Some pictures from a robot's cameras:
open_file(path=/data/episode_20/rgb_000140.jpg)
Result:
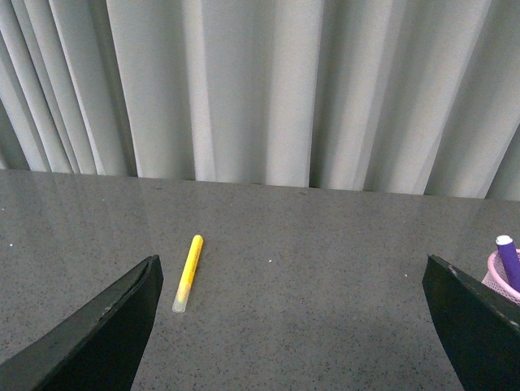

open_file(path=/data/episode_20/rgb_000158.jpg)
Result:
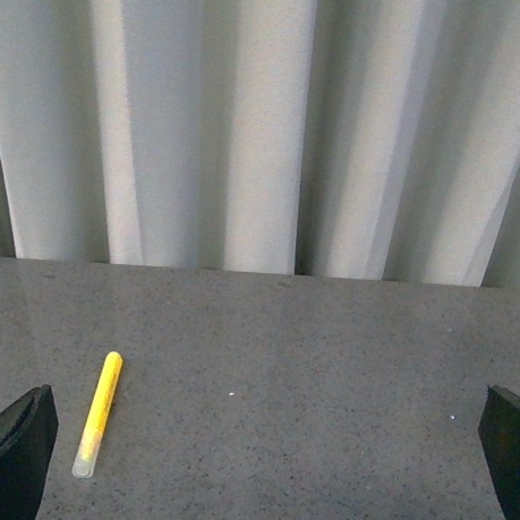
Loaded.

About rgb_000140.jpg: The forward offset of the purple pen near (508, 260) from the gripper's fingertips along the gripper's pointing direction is 18 cm.
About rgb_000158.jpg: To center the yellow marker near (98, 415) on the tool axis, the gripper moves 10 cm to the left and 23 cm down.
